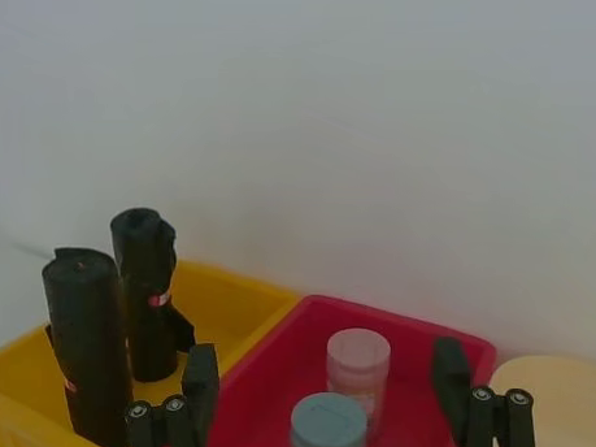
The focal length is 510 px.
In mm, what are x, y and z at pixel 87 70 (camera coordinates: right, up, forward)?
(-230, 167, 565)

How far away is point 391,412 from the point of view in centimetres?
43.7

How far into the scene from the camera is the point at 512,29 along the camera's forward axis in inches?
13.93

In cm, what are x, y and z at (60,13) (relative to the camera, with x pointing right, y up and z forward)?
(-25.4, 22.4, 55.3)

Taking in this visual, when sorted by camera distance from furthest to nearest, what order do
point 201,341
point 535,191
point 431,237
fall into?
point 201,341, point 431,237, point 535,191

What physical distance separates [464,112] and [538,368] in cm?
20.9

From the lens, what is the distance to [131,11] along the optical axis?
509mm

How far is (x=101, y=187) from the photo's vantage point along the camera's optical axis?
617 mm

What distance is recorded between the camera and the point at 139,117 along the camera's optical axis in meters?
0.553

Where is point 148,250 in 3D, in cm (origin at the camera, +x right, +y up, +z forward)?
(-12.3, -2.2, 42.0)

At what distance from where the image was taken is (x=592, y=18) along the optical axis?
0.329 m

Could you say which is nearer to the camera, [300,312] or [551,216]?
[551,216]

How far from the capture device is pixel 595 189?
36.0 centimetres

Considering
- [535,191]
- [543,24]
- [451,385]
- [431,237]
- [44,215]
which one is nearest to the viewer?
[451,385]

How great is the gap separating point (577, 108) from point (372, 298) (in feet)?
0.772

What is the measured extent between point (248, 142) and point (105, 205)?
23.4 centimetres

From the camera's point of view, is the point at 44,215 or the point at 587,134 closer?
the point at 587,134

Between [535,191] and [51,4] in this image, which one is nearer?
[535,191]

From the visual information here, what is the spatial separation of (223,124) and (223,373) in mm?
242

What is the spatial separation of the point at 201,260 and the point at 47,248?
0.278 metres

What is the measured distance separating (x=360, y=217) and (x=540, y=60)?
0.190 metres

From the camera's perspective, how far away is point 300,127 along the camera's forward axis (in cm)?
46.3

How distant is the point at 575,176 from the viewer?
0.364 metres
